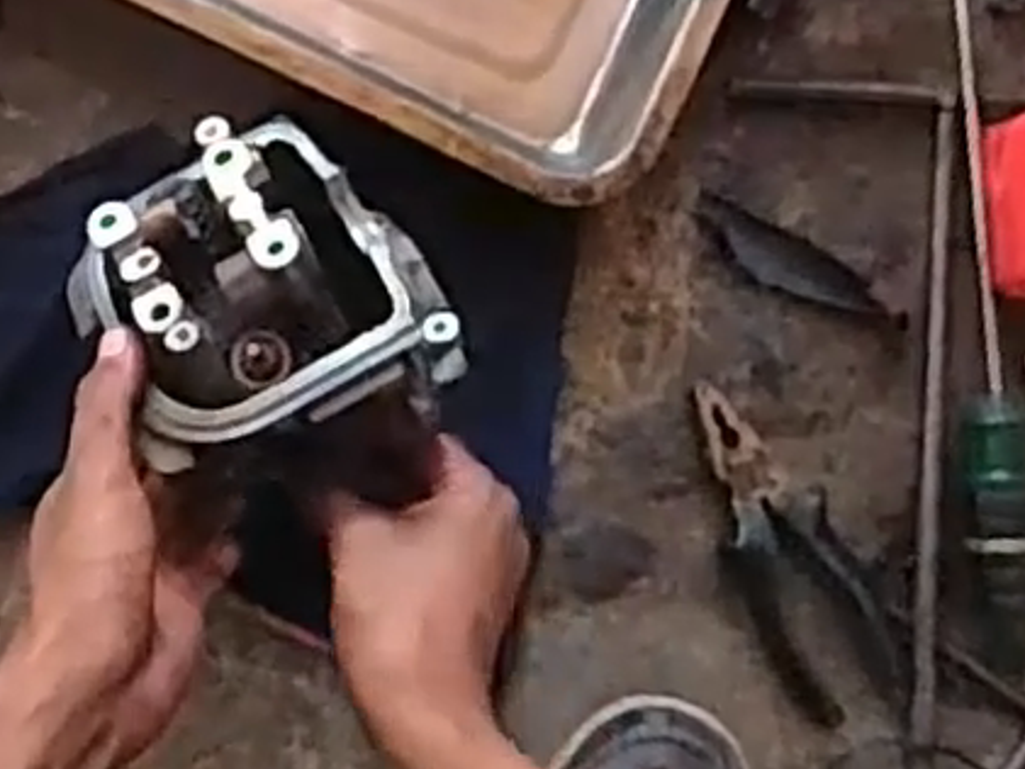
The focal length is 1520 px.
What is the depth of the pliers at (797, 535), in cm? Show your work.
Edges: (697, 424), (842, 718)
Real size across the line of sight ≈ 14.3 cm
Size in pixels = √((842 − 697)² + (718 − 424)²) = 328 px
Depth = focal length × real size / size in pixels = 1520 × 14.3 / 328 = 66.3 cm
